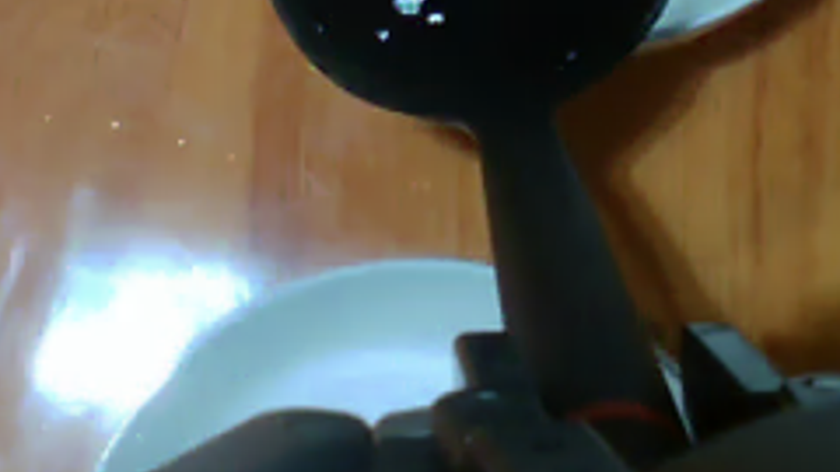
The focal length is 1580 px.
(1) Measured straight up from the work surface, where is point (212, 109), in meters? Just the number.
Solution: 0.000
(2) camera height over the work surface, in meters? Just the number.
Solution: 0.486
